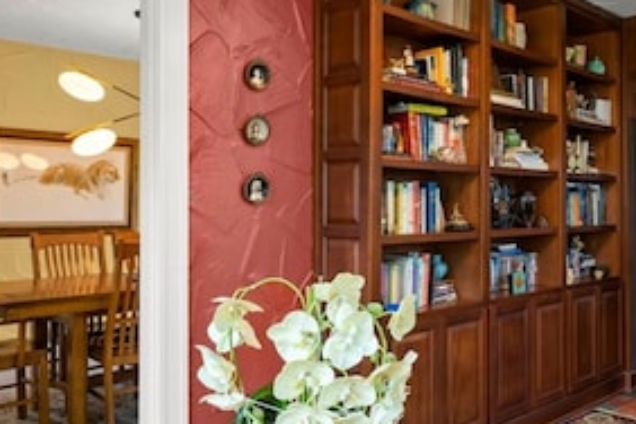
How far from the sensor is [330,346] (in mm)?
1112

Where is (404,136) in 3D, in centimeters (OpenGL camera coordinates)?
(45, 38, -316)

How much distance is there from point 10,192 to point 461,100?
4142 millimetres

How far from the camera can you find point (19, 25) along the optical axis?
5.29m

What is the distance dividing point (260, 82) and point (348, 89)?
0.39 metres

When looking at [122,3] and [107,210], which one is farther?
[107,210]

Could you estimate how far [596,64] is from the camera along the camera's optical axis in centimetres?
414

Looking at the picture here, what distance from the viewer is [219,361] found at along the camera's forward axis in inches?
45.2

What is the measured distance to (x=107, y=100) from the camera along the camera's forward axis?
623 cm

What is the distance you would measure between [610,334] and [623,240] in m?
0.67

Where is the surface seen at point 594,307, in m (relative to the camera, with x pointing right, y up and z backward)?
(1.85, -0.64, -4.03)

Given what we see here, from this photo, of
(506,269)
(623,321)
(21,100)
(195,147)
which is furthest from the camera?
(21,100)

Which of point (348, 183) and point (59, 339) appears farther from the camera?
point (59, 339)

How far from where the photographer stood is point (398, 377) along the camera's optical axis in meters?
1.14

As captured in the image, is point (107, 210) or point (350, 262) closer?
point (350, 262)

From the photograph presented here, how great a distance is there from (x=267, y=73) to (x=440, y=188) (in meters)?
1.17

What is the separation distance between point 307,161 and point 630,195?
2.53 meters

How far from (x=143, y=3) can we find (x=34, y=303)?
1.93 metres

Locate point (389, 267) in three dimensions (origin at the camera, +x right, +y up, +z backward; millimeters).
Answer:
(362, -265, -3109)

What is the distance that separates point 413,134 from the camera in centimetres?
314

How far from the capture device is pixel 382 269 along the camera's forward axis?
2994 mm

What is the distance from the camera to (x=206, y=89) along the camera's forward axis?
280 centimetres

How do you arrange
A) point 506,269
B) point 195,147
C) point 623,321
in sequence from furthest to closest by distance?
point 623,321 → point 506,269 → point 195,147
